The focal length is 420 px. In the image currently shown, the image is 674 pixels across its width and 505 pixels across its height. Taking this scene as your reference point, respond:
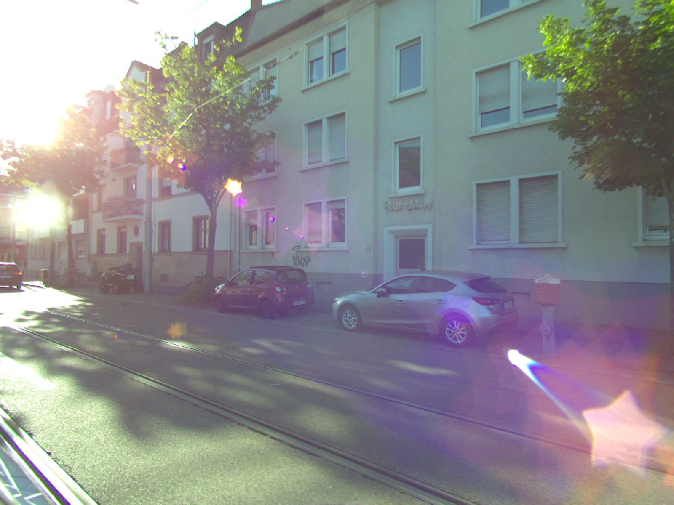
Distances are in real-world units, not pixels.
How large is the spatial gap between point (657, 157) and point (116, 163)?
1095 inches

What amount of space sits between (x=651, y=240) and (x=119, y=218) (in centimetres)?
2591

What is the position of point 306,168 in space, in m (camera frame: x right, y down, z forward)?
(-1.20, -3.22, 16.45)

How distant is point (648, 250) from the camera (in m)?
9.28

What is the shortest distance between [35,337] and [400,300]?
24.6 ft

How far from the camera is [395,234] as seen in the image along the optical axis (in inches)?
549

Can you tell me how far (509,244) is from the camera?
36.6 ft

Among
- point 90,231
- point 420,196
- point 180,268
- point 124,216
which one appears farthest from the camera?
point 90,231

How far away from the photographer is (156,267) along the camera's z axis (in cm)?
2398

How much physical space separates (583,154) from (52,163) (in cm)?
2451

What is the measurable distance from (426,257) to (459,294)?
207 inches

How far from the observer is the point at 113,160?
1058 inches

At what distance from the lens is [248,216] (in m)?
18.8

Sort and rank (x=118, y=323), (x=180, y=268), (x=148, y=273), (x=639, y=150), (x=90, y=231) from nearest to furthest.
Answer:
(x=639, y=150) → (x=118, y=323) → (x=148, y=273) → (x=180, y=268) → (x=90, y=231)

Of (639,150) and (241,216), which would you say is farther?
(241,216)

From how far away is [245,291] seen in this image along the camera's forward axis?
41.2 feet

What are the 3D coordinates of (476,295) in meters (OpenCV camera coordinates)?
(2.69, 0.81, 8.12)

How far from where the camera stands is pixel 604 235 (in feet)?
32.2

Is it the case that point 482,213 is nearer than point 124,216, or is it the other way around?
point 482,213

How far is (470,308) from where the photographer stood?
26.6 ft

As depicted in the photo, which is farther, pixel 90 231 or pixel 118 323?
pixel 90 231

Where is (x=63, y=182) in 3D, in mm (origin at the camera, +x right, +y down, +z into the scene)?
(-14901, -3689, 22707)

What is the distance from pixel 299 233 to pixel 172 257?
9.91 metres
